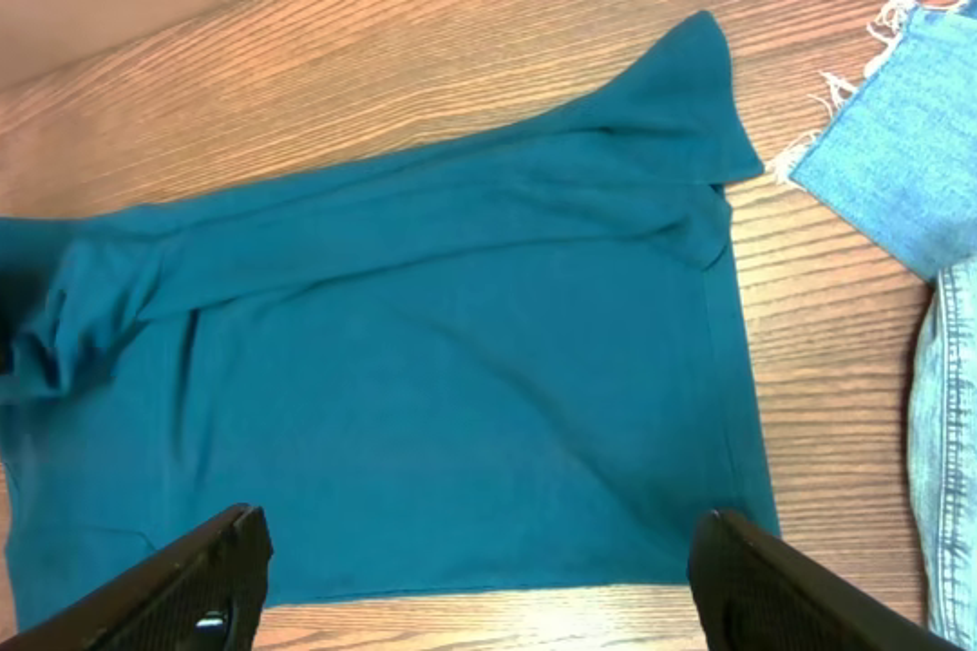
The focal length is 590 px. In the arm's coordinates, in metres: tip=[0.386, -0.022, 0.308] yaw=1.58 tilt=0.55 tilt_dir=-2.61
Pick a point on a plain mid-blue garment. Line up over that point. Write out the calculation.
Plain mid-blue garment: at (400, 346)
Going straight down, the gripper lands at: (615, 392)
Error right in the image ≈ -0.161 m
Error up in the image ≈ 0.030 m
Image right, in the arm's axes = (cos(yaw), sin(yaw)) = (cos(1.58), sin(1.58)) = (-0.009, 1.000)
Image up, in the arm's axes = (-sin(yaw), cos(yaw)) = (-1.000, -0.009)
Move = error right × image right + error up × image up = -0.161 × (-0.009, 1.000) + 0.030 × (-1.000, -0.009) = (-0.029, -0.161) m
Target = tip + move = (0.386, -0.022) + (-0.029, -0.161) = (0.357, -0.183) m
Length of the move = √((-0.029)² + (-0.161)²) = 0.164 m
Lined up to begin with (within 0.02 m)? 0.164 ≥ 0.02, so no
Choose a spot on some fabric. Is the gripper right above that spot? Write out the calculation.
Fabric: at (930, 165)
Going straight down, the gripper lands at: (615, 392)
Error right in the image ≈ 0.183 m
Error up in the image ≈ 0.140 m
Image right, in the arm's axes = (cos(yaw), sin(yaw)) = (cos(1.58), sin(1.58)) = (-0.009, 1.000)
Image up, in the arm's axes = (-sin(yaw), cos(yaw)) = (-1.000, -0.009)
Move = error right × image right + error up × image up = 0.183 × (-0.009, 1.000) + 0.140 × (-1.000, -0.009) = (-0.142, 0.182) m
Target = tip + move = (0.386, -0.022) + (-0.142, 0.182) = (0.244, 0.160) m
Length of the move = √((-0.142)² + 0.182²) = 0.231 m
Lined up (within 0.02 m)? 0.231 ≥ 0.02, so no
